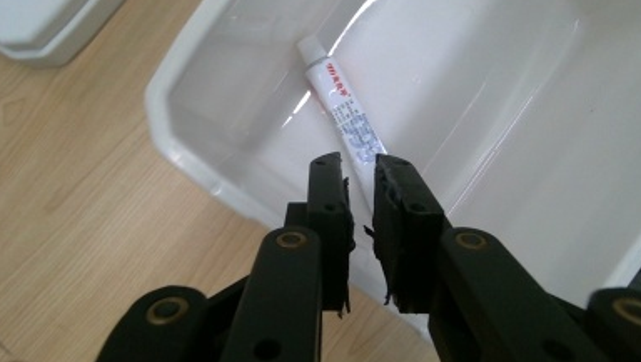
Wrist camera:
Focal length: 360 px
I'd like the distance from the camera to the tube near column 344, row 114.
Answer:
About 23.0 centimeters.
I want to know how far the spot at column 69, row 352 is from the camera.
Answer:
About 24.5 centimeters.
Along the viewing direction, how far away is the spot at column 124, row 274?
Answer:
About 24.5 centimeters.
Find the depth of the spot at column 513, row 170.
Answer:
About 24.1 centimeters.
Give me the range from the camera to the spot at column 416, row 346.
Answer:
About 25.9 centimeters.
depth of the spot at column 102, row 244
Answer:
About 24.3 centimeters.
Tell me the distance between the spot at column 504, row 212 and the tube near column 344, row 114.
Answer:
About 11.8 centimeters.
does the spot at column 504, row 212 exceed 30 centimeters in distance from the camera
(yes/no)
Answer:
No.
